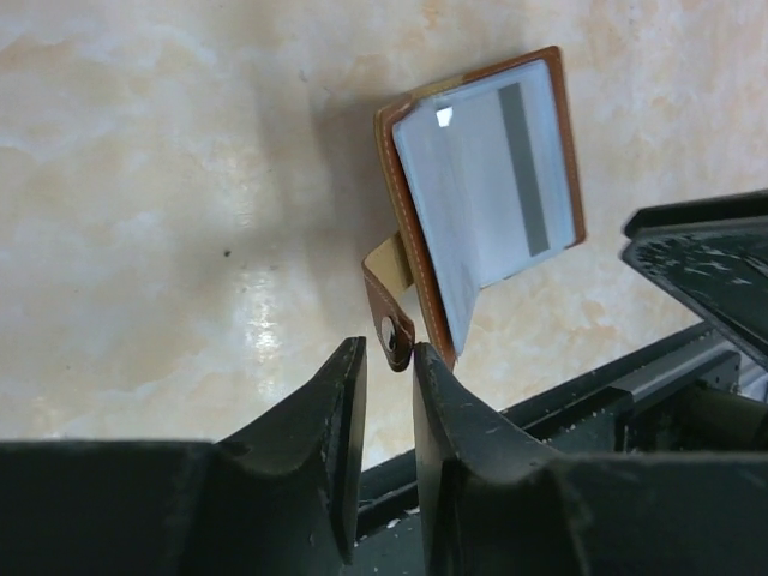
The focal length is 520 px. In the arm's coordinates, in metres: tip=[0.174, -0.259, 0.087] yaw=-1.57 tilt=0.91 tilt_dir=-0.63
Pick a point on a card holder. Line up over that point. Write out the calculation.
Card holder: pixel (400, 263)
Going straight down, the gripper lands at: (274, 310)
Error right in the image ≈ 0.037 m
Error up in the image ≈ 0.019 m
Image right, in the arm's axes = (cos(yaw), sin(yaw)) = (cos(-1.57), sin(-1.57)) = (0.001, -1.000)
Image up, in the arm's axes = (-sin(yaw), cos(yaw)) = (1.000, 0.001)
Move = error right × image right + error up × image up = 0.037 × (0.001, -1.000) + 0.019 × (1.000, 0.001) = (0.019, -0.037) m
Target = tip + move = (0.174, -0.259) + (0.019, -0.037) = (0.193, -0.296) m
Length of the move = √(0.019² + (-0.037)²) = 0.042 m
Lined up to begin with (within 0.02 m)? 0.042 ≥ 0.02, so no
